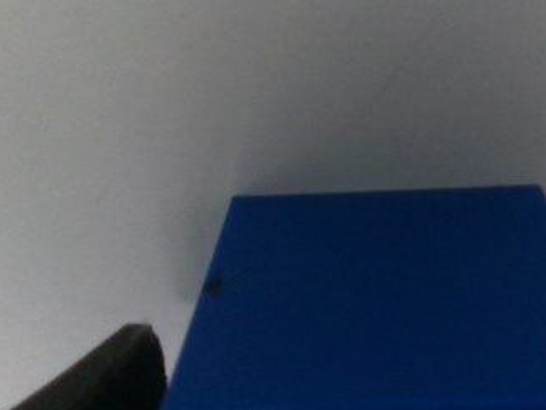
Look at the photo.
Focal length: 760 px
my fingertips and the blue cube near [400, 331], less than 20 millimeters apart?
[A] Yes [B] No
B
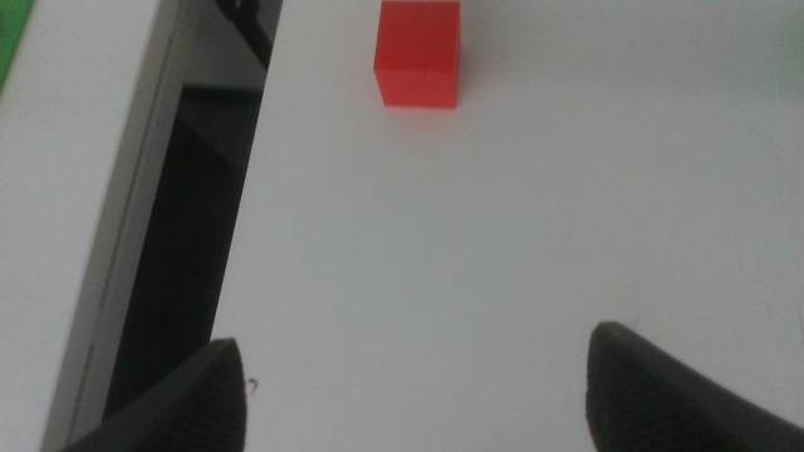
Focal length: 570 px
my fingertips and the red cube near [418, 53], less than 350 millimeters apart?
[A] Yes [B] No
A
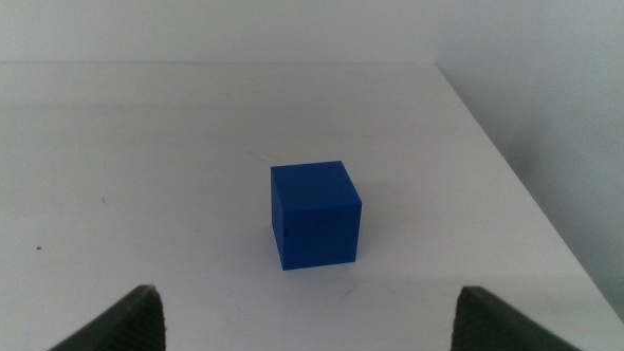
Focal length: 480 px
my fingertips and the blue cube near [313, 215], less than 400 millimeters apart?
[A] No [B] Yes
B
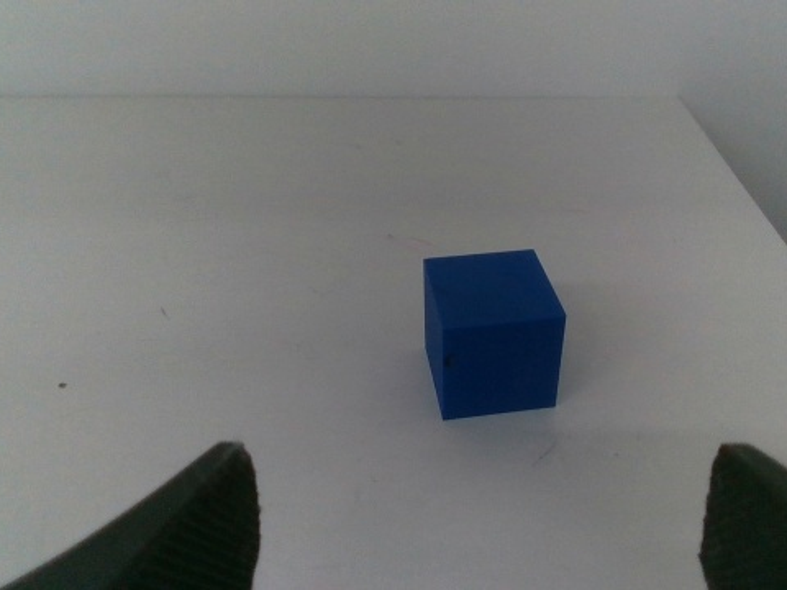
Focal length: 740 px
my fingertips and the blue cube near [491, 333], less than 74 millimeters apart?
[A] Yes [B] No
B
